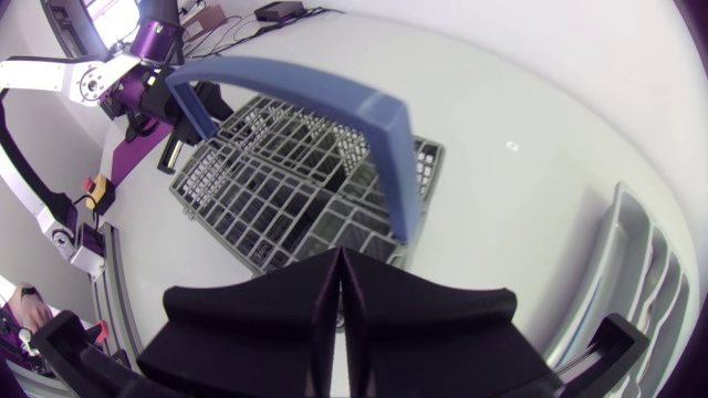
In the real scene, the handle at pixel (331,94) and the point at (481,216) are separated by 25.1cm, point to point.
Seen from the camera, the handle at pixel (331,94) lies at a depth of 8.3cm.
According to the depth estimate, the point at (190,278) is 28.2cm from the camera.
